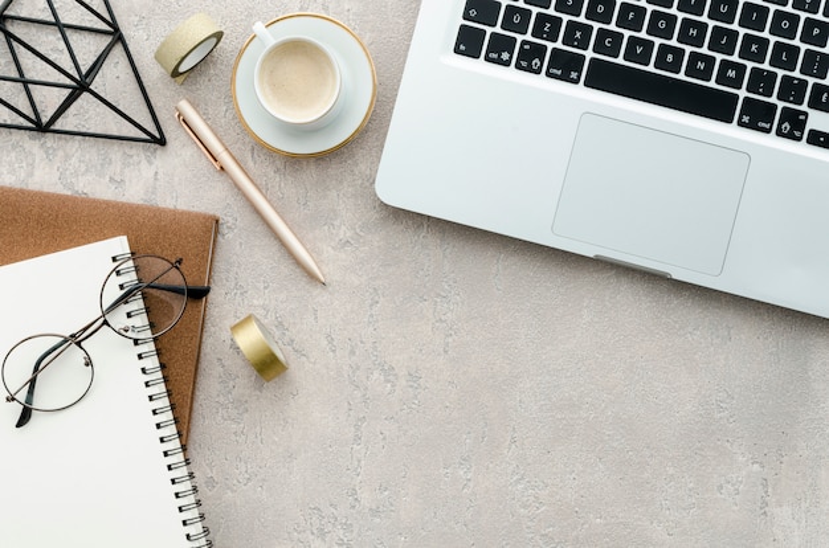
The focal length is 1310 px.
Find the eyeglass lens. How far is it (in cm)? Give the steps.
Location: (143, 297)
Edges: (106, 320), (180, 273)
Span in pixels = √((180 - 106)² + (320 - 273)²) = 88 px
Physical span ≈ 5.4 cm
Distance from the camera = focal length × physical span / span in pixels = 1310 × 5.4 / 88 = 80.4 cm
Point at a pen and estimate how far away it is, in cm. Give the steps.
Location: (244, 184)
Edges: (179, 102), (325, 282)
Span in pixels = √((325 - 179)² + (282 - 102)²) = 232 px
Physical span ≈ 14.3 cm
Distance from the camera = focal length × physical span / span in pixels = 1310 × 14.3 / 232 = 80.7 cm
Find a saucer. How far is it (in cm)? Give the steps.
Location: (351, 88)
Edges: (248, 131), (366, 48)
Span in pixels = √((366 - 248)² + (131 - 48)²) = 144 px
Physical span ≈ 8.9 cm
Distance from the camera = focal length × physical span / span in pixels = 1310 × 8.9 / 144 = 81.0 cm
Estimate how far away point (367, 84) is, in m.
0.804
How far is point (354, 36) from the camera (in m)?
0.802
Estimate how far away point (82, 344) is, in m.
0.799
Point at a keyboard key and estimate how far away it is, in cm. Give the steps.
Location: (661, 90)
Edges: (587, 70), (735, 109)
Span in pixels = √((735 - 587)² + (109 - 70)²) = 153 px
Physical span ≈ 9.0 cm
Distance from the camera = focal length × physical span / span in pixels = 1310 × 9.0 / 153 = 77.1 cm
